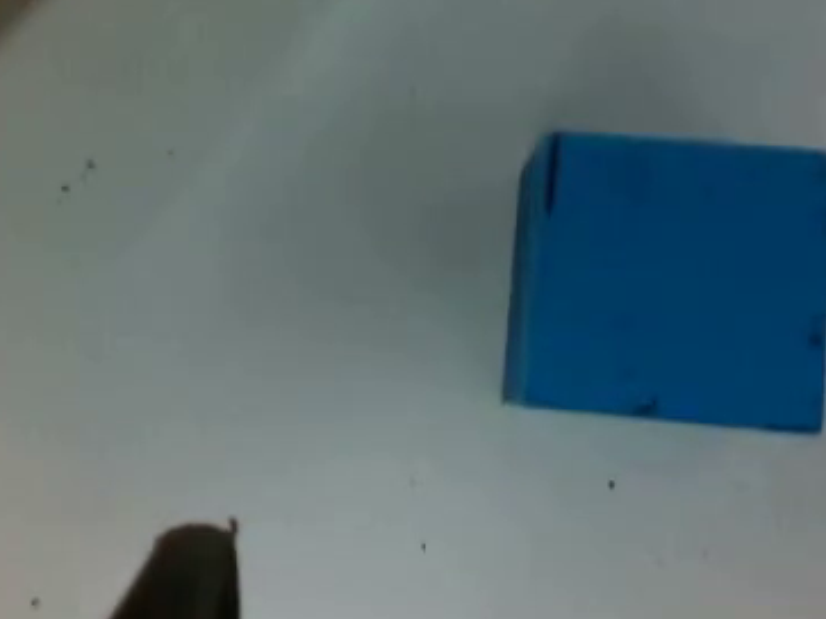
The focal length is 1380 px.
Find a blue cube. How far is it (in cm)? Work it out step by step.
Location: (670, 283)
Opposite edges: (662, 417), (683, 142)
Size in pixels = sqrt((683 - 662)**2 + (417 - 142)**2) = 276 px
Actual size ~ 4.8 cm
Depth = focal length * actual size / size in pixels = 1380 * 4.8 / 276 = 24.0 cm
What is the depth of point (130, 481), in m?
0.288
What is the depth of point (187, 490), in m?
0.287
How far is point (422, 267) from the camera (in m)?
0.290
